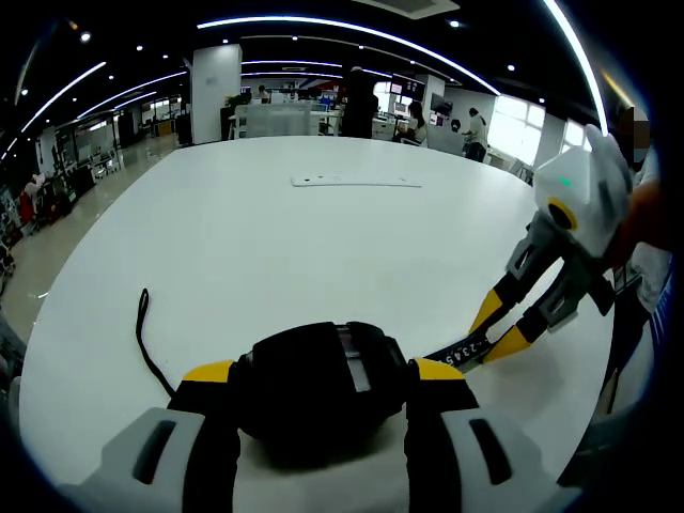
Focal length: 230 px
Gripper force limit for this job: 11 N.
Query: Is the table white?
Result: Yes, the table is white.
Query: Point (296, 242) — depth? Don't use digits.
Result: two hundred sixty-seven millimetres
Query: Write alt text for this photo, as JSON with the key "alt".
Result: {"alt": "Fisheye view of two grippers with yellow tips over a white table, one holding a black object and the other a dark strip with numbers, in an office."}
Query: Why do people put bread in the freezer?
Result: Freezing bread slows staling and mould, so it keeps longer.
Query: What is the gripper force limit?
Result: 11 N
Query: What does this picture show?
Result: A gripper holds a black object over a white table while a second gripper holds a dark numbered strip beside it, with a busy office behind.
